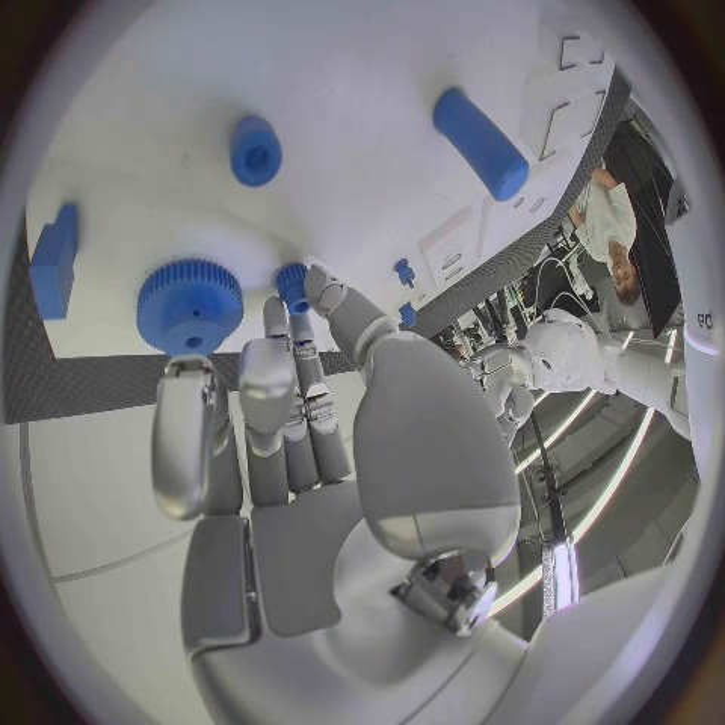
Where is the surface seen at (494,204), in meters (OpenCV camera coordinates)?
(0.126, -0.115, 0.139)

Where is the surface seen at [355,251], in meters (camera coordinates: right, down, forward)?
(0.000, -0.056, 0.121)

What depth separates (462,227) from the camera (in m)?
0.15

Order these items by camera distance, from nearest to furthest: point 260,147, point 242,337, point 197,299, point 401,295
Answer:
point 260,147
point 197,299
point 242,337
point 401,295

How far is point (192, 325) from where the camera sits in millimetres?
79

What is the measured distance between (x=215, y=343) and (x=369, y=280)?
0.422 ft

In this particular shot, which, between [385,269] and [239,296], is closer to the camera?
[239,296]

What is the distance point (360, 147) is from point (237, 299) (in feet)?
0.28

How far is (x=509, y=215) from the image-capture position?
0.16 m

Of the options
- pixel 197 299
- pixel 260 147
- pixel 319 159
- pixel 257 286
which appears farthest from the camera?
pixel 257 286

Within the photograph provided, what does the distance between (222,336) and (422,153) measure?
0.400 feet

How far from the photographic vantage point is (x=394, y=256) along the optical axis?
0.530 feet

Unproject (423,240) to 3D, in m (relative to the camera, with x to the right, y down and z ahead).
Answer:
(0.058, -0.083, 0.158)

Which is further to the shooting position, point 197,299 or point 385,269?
point 385,269

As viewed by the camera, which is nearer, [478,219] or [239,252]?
[239,252]

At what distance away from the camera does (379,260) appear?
158mm

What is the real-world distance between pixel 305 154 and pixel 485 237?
0.709 ft

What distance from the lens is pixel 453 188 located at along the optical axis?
0.11 metres

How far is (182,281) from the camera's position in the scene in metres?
0.07

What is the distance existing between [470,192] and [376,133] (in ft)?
0.36

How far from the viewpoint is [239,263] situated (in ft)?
0.30

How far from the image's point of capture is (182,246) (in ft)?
0.21

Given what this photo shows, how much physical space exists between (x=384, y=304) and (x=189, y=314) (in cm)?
19.8
